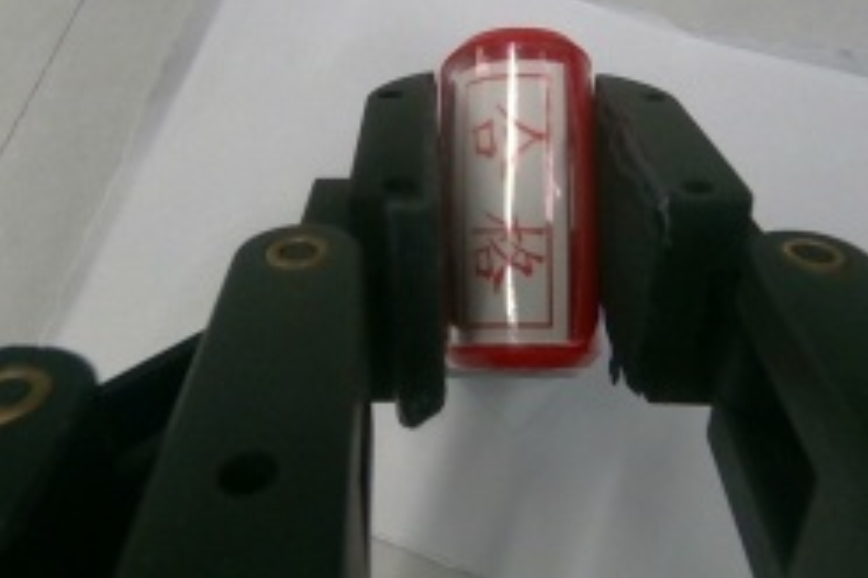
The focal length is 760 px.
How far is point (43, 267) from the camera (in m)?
0.143
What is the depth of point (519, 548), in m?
0.129
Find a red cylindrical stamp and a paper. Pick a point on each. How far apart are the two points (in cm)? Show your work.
Red cylindrical stamp: at (516, 75), depth: about 10.6 cm
Paper: at (551, 488), depth: about 13.0 cm
Difference across the image: about 6.7 cm
Depth difference = 13.0 - 10.6 = 2.4 cm
Straight-line distance = sqrt(difference across the image^2 + depth difference^2) = sqrt(6.7^2 + 2.4^2) = 7.1 cm
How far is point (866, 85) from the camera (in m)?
0.140
